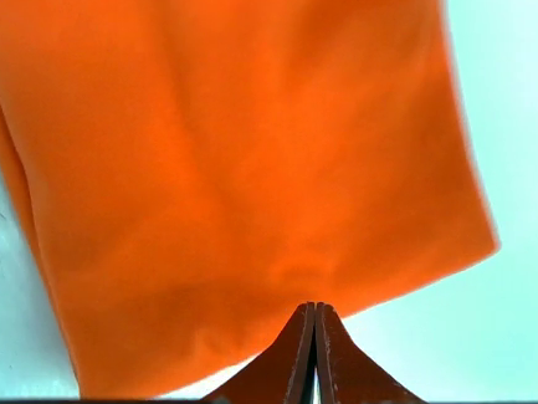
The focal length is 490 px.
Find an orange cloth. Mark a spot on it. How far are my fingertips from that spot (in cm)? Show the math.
Where the fingertips would meet: at (314, 315), depth ~ 14.9 cm
Orange cloth: at (230, 139), depth ~ 17.9 cm
Forward = object depth - fingertip depth = 17.9 - 14.9 = 3.0 cm
Right of the fingertips ~ -3.1 cm
Down from the fingertips ~ -6.1 cm
Straight-line distance = sqrt(forward**2 + right**2 + down**2) = sqrt(3.0**2 + (-3.1)**2 + (-6.1)**2) = 7.5 cm
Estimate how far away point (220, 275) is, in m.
0.19
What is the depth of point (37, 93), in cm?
15.6
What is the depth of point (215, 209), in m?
0.19
